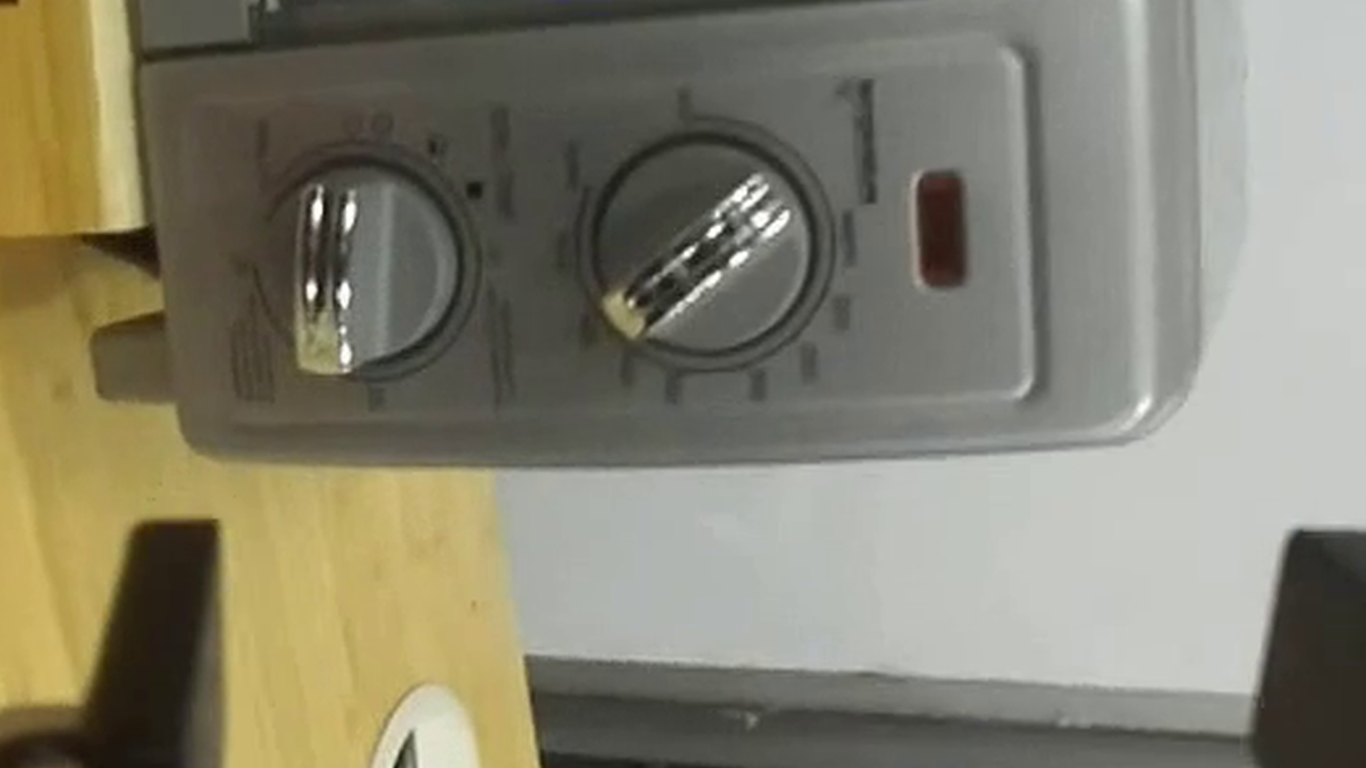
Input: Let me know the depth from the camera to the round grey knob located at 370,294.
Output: About 342 millimeters from the camera.
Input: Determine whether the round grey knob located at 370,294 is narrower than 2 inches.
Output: yep
